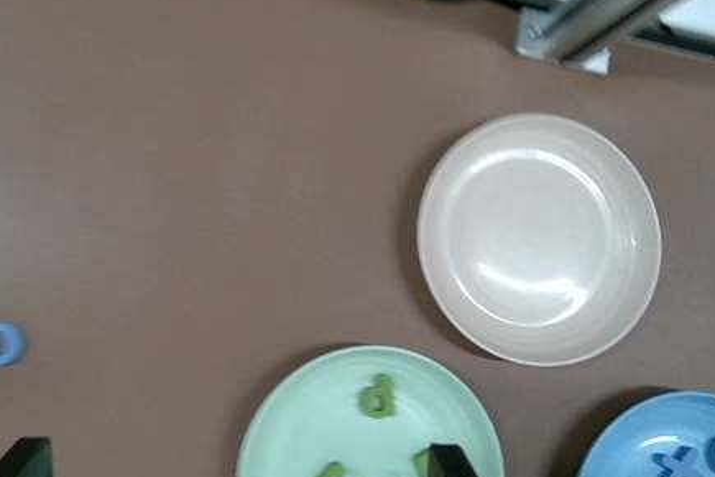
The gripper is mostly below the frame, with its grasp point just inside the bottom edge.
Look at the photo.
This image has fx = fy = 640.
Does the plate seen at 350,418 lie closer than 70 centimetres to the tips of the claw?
Yes

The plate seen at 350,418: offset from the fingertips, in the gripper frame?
Right: 6.2 centimetres, down: 10.3 centimetres, forward: 30.2 centimetres

